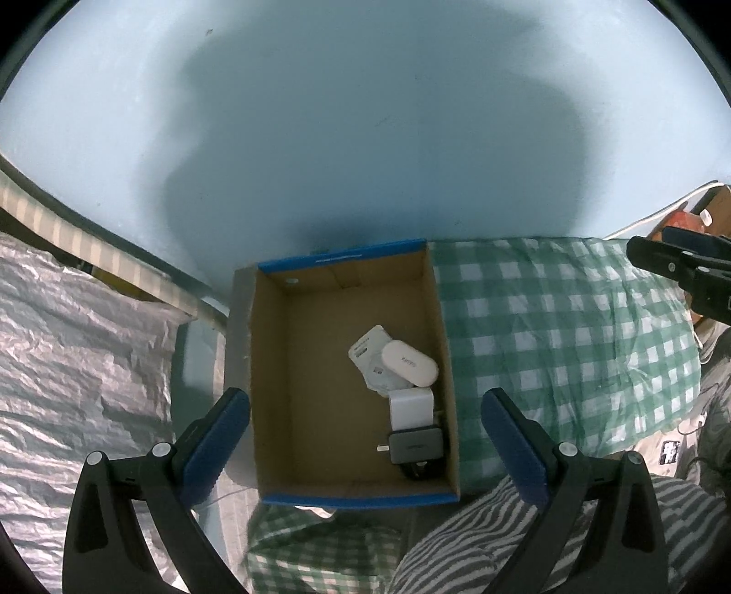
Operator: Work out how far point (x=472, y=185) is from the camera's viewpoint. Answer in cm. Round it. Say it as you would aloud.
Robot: thirty-two centimetres
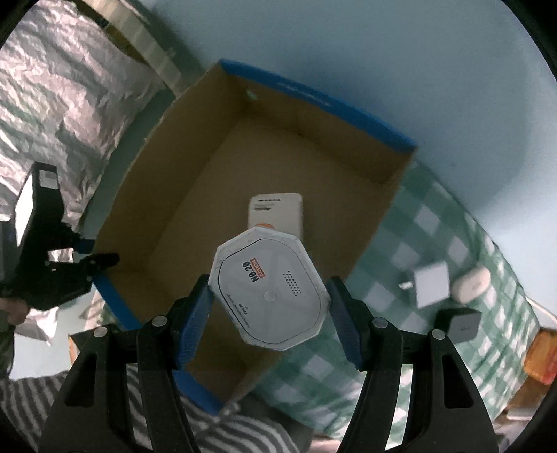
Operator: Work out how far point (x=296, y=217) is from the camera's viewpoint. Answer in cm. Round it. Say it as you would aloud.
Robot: twenty-three centimetres
